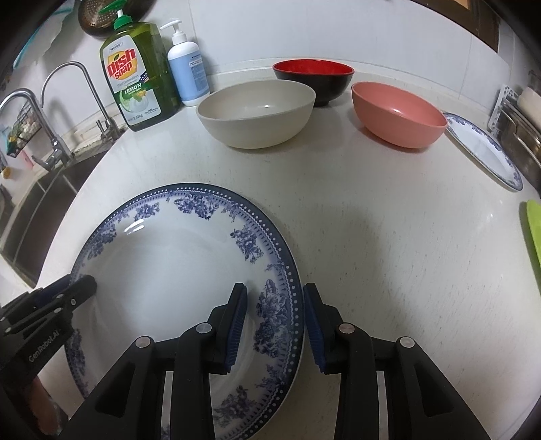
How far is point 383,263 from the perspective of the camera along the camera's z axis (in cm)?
13.0

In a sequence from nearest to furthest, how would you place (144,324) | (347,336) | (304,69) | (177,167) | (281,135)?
(347,336) → (144,324) → (281,135) → (177,167) → (304,69)

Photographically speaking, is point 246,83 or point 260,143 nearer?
point 260,143

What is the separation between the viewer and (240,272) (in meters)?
0.127

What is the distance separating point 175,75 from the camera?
257mm

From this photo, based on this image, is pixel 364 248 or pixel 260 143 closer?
pixel 364 248

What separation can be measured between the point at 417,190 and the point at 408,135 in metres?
0.059

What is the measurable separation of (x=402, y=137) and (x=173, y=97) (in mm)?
367

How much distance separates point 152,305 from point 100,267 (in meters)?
0.075

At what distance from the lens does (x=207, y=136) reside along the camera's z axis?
240 millimetres

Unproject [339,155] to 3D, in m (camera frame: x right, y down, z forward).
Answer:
(0.068, -0.078, 0.196)

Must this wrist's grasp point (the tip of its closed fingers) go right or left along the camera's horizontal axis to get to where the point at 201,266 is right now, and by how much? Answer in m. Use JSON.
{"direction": "left", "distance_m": 0.051}

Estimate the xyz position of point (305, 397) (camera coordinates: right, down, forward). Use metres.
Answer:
(0.018, 0.093, 0.089)

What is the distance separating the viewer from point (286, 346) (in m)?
0.093

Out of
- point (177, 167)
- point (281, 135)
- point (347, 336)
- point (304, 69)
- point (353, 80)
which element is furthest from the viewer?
point (353, 80)

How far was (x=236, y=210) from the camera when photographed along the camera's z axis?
14.6 cm

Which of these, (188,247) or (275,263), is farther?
(188,247)

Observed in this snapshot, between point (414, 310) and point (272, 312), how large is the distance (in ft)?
0.310

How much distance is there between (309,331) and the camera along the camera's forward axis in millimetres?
89

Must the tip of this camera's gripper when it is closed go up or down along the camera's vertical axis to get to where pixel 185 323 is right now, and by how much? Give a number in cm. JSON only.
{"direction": "down", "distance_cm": 2.2}

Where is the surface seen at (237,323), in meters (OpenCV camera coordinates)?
(-0.016, 0.040, 0.084)

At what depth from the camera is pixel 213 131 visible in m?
0.175

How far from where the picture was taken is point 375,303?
116 mm

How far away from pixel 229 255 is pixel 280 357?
0.073 m

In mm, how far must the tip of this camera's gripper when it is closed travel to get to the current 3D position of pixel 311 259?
31

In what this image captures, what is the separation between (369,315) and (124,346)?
6.67 inches

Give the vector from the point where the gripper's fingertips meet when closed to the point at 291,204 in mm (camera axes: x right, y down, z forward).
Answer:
(13, -58, 34)
